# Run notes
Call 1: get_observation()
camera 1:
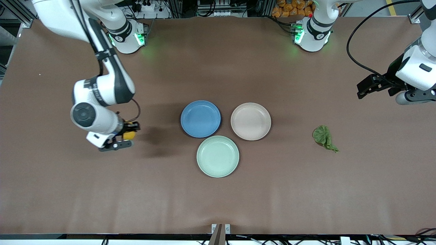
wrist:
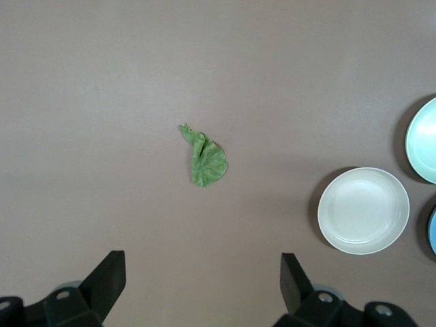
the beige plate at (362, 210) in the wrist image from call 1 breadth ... 20.1 cm
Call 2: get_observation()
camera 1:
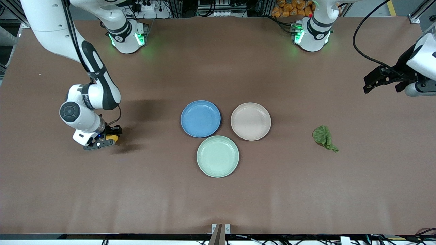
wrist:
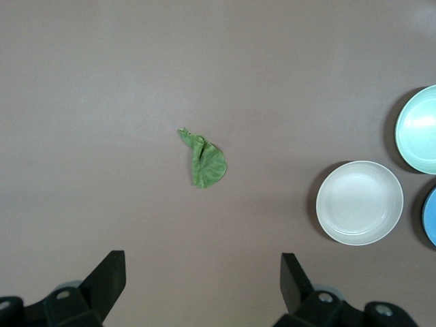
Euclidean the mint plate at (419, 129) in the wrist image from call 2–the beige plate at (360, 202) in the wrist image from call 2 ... 20.5 cm
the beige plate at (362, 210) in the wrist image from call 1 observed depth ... 59.1 cm
